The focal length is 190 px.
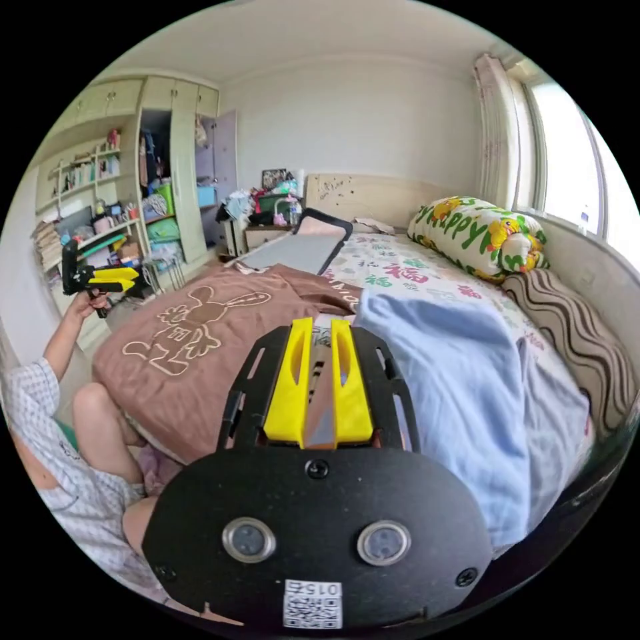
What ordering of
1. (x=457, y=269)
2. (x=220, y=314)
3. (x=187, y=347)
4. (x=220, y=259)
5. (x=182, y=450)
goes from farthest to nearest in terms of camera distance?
(x=220, y=259), (x=457, y=269), (x=220, y=314), (x=187, y=347), (x=182, y=450)

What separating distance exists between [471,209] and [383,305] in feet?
4.372

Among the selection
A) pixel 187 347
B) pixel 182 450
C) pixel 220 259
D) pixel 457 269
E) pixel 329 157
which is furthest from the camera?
pixel 220 259

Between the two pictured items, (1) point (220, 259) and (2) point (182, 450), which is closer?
(2) point (182, 450)

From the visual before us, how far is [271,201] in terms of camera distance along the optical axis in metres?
1.937

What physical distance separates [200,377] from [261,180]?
2872 millimetres

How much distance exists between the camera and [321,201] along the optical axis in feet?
6.890

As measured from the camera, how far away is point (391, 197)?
186.9cm

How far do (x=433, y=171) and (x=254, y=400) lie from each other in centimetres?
279.2

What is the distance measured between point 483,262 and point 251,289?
1.223 m

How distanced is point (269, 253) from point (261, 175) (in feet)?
6.644

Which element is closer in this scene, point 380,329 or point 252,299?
point 380,329

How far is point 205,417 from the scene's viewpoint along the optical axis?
263 mm

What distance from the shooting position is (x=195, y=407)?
272 mm

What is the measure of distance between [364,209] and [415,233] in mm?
813

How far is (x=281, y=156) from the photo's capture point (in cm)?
193.6

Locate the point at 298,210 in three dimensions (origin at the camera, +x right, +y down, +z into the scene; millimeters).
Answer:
(-236, -1353, 2026)

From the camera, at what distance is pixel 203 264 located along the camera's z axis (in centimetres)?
244.4

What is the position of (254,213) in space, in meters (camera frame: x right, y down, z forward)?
(-0.791, -1.368, 2.037)

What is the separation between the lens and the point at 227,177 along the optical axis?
2185mm

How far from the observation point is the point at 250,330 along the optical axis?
461mm

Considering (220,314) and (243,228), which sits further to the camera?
(243,228)

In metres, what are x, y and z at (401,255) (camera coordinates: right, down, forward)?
(0.557, -0.458, 1.151)
